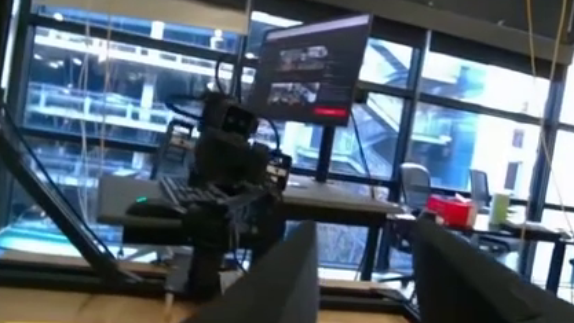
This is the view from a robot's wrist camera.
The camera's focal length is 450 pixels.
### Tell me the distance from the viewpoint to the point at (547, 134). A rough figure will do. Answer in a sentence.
The camera is 4.0 meters from the point at (547, 134).

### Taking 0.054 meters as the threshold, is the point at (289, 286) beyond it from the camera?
Yes

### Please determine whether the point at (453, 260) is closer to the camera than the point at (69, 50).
Yes

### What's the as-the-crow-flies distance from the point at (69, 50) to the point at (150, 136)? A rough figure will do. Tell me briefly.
Estimated: 0.9 meters.

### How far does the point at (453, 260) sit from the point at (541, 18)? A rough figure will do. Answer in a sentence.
They're about 4.5 meters apart.

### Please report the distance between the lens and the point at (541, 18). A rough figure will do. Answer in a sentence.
The depth is 3.8 meters.

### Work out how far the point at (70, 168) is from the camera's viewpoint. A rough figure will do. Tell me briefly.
Approximately 3.5 meters.

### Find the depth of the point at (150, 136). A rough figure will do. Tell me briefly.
Depth: 3.6 meters.

